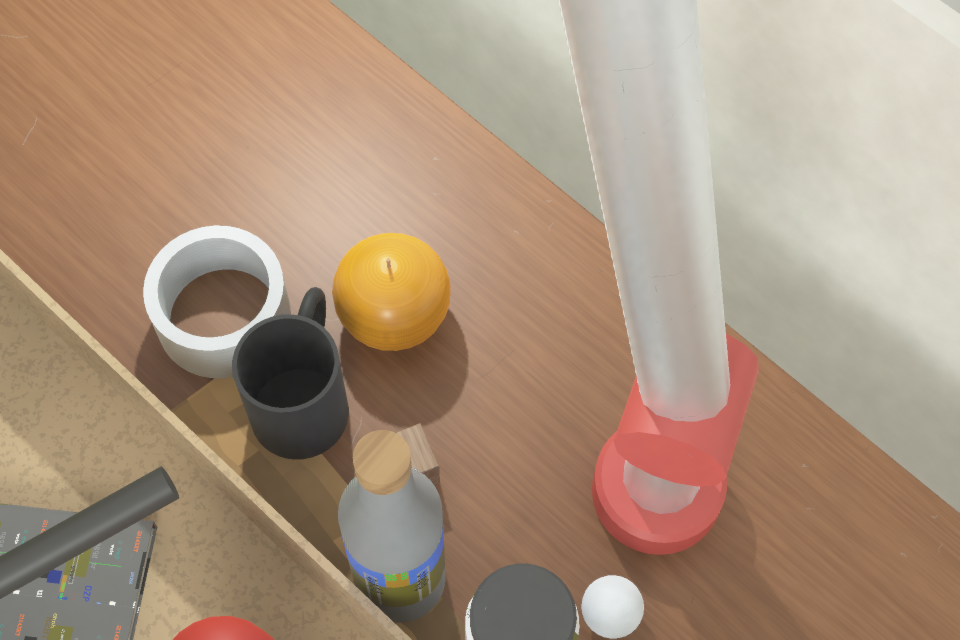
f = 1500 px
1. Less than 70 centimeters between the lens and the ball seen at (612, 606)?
no
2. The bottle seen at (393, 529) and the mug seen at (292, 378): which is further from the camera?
the mug
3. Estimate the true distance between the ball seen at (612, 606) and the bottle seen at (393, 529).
18.5 centimeters
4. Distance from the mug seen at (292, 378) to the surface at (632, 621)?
28.8 centimeters
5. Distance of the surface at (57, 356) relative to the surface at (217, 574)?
19.9 centimeters
